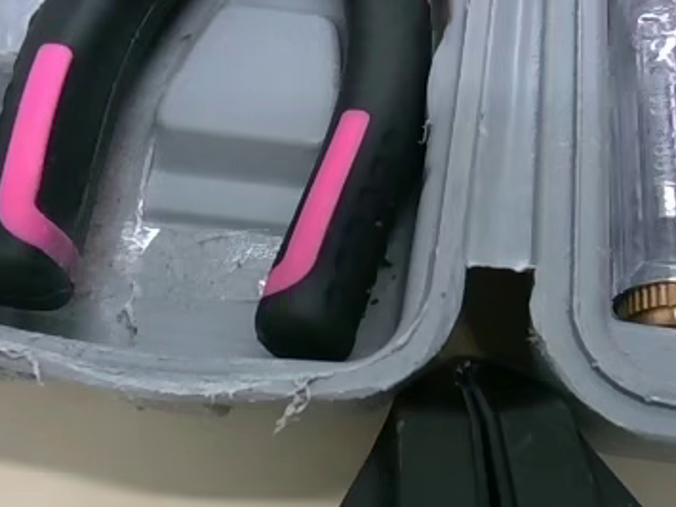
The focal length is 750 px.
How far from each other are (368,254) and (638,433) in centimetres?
3.7

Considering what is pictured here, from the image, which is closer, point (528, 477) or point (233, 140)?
point (528, 477)

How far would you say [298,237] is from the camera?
0.09 m

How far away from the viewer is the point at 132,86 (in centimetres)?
11.4

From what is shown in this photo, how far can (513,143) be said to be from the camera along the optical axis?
0.307 ft

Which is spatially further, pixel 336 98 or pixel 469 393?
pixel 336 98

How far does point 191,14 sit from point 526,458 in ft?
0.28

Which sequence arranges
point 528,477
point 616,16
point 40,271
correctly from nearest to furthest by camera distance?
point 528,477, point 40,271, point 616,16

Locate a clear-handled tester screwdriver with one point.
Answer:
(669, 109)

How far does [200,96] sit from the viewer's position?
0.11 m

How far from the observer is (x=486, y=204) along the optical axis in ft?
0.29

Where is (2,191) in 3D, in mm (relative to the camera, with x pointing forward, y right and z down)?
(90, -38, -7)

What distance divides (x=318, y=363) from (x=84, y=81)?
0.05 meters

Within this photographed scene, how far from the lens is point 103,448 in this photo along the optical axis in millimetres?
95

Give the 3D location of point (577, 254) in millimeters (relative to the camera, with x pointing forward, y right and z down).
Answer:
(84, 27, 0)

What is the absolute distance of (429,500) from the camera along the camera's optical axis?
0.209 ft

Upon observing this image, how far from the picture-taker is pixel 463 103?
0.10m
